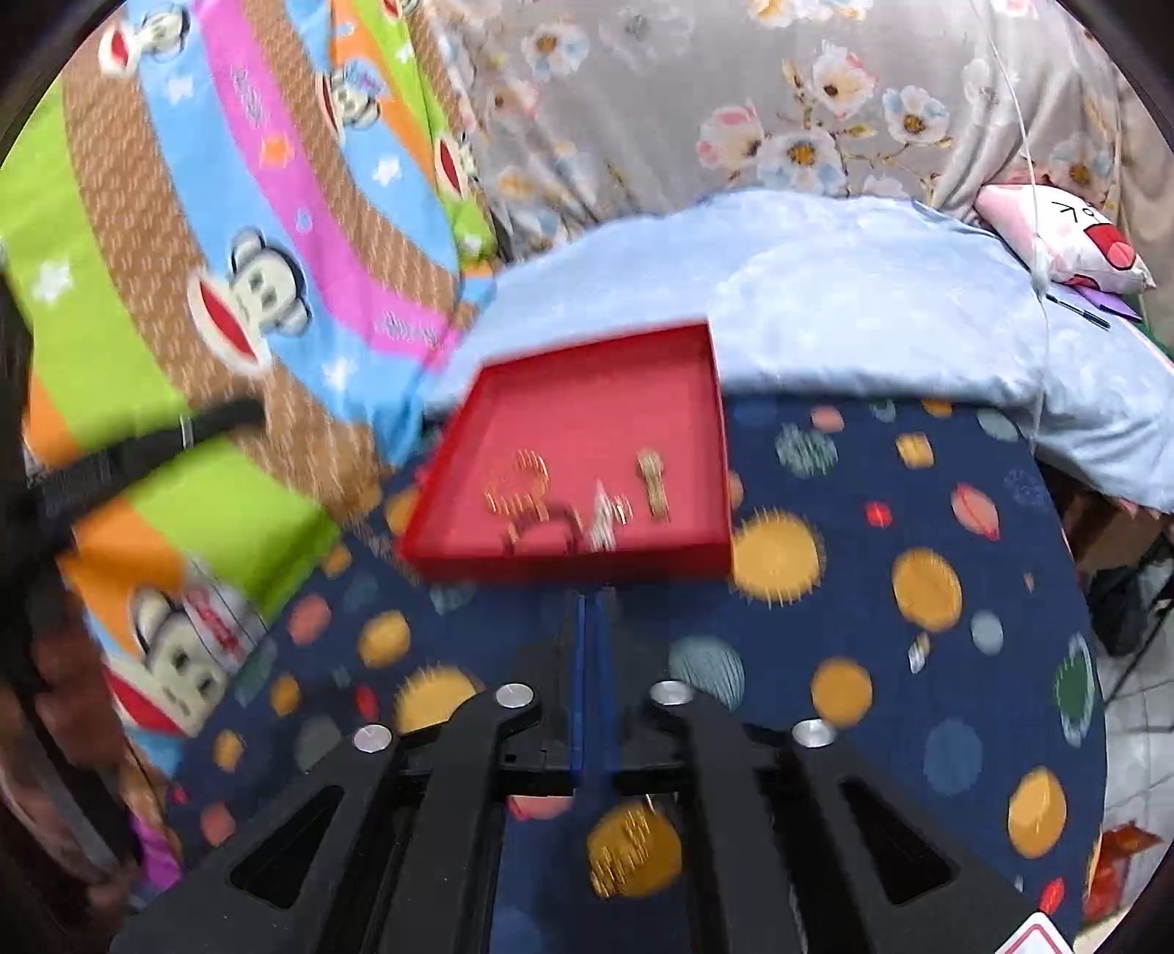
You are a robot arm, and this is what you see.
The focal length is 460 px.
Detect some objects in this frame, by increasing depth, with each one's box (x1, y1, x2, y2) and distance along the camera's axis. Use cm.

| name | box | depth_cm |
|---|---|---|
| silver hair clip | [588, 481, 631, 552] | 33.6 |
| brown bracelet | [503, 503, 583, 556] | 36.4 |
| red box | [400, 322, 732, 582] | 43.3 |

